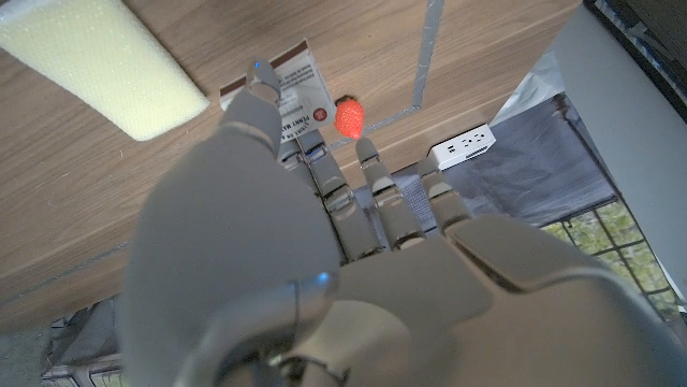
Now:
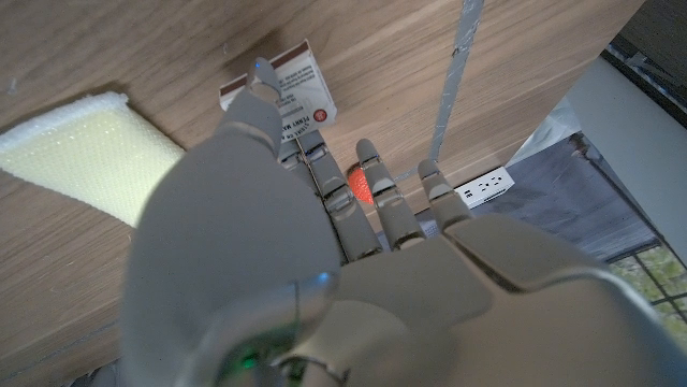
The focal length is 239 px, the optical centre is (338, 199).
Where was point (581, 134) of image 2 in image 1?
[563, 95]
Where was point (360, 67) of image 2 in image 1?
out of view
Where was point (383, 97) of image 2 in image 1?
[365, 21]
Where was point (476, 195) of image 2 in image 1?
[458, 150]
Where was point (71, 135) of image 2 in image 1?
[62, 15]
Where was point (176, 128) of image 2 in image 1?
[162, 28]
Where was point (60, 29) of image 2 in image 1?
out of view
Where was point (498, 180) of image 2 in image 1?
[481, 137]
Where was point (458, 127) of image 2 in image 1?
[441, 69]
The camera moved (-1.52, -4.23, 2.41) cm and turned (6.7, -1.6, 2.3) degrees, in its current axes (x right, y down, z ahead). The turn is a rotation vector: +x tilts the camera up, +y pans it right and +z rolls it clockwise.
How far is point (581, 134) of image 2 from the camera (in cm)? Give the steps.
In image 1: (563, 95)
Lens distortion: small, but non-square pixels can throw off triangulation
Depth ≈ 52.5 cm
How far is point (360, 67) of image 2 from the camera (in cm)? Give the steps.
In image 1: out of view, so can't triangulate
Depth ≈ 18.0 cm
